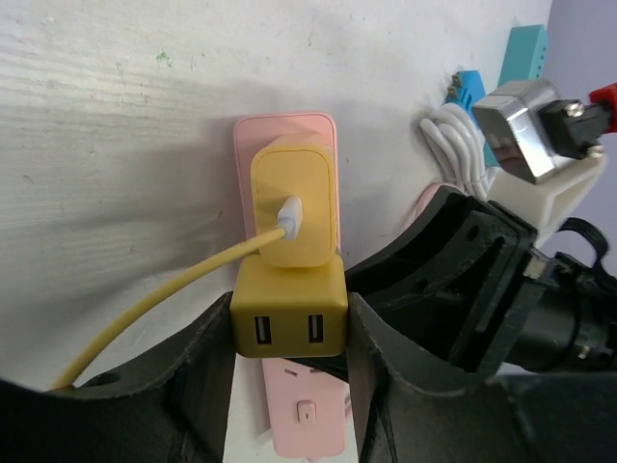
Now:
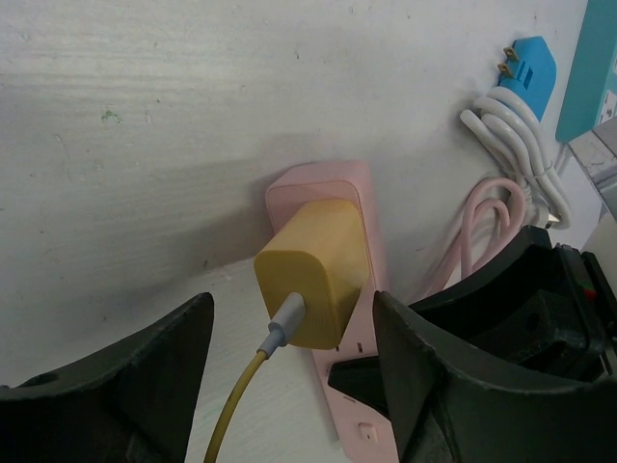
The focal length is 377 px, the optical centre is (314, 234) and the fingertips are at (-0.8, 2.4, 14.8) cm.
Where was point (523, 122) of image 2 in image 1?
[470, 133]
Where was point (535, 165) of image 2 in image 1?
[473, 172]
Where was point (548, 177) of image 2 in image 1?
[481, 184]
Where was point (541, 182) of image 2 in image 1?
[476, 188]
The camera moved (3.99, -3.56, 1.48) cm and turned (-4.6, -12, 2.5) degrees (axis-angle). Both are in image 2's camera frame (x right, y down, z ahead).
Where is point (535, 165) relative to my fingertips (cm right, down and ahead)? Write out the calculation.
Match in image 1: (473, 172)
Lens distortion: small
Corrected for the turn = (473, 172) rotated by (4.6, 12, -2.5) degrees = (577, 121)
Shift in y = 121 - 165 = -44 px
Pixels from centre = 121 - 234 = -113 px
Depth = (focal length * move down - pixels from centre * move ahead) / shift = (377 * (-3.56) - (-113) * 1.48) / (-44) = (-1342.12 - (-167.24)) / (-44) = -1174.88 / (-44) = 26.7 cm
Right of the camera ≈ 15.9 cm
Down from the camera ≈ -4.9 cm
From the fingertips = (right, down, depth) - fingertips = (15.9, -4.9, 26.7) - (-0.8, 2.4, 14.8) = (16.7, -7.3, 11.9) cm
Would the fingertips close on that exact spot? no
